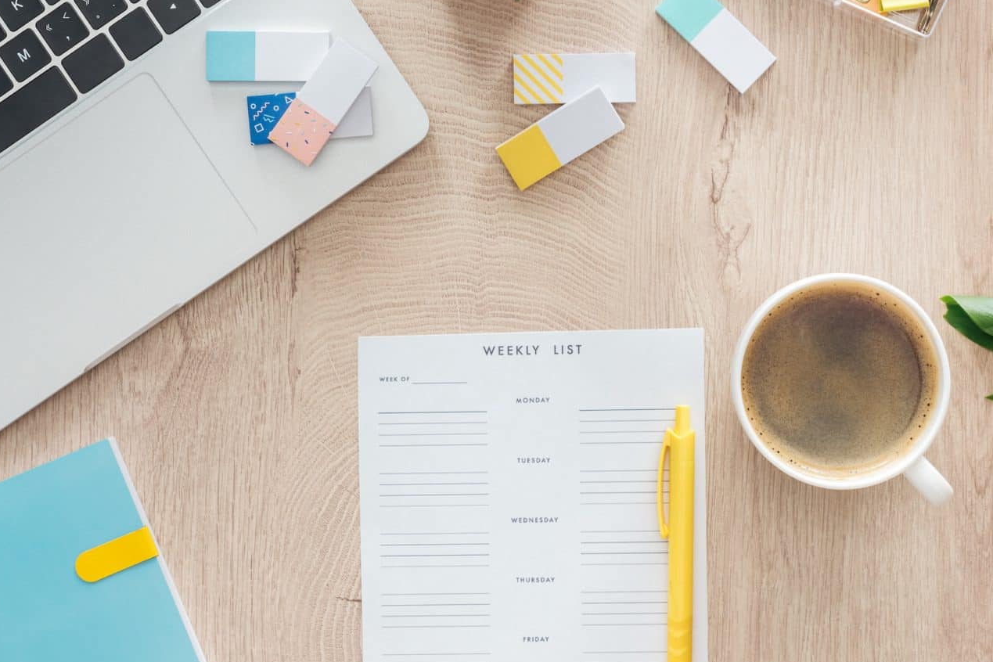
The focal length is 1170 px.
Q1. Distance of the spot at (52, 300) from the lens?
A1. 19.2 in.

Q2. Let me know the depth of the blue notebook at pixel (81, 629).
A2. 20.0 in.

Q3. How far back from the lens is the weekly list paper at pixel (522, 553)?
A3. 20.1 in.

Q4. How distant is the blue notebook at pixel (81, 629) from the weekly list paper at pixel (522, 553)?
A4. 7.6 in.

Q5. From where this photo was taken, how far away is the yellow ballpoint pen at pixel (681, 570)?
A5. 19.6 in.

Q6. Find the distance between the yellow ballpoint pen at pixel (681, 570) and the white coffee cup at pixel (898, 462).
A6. 4.0 in.

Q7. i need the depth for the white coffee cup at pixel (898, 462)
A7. 18.4 in.

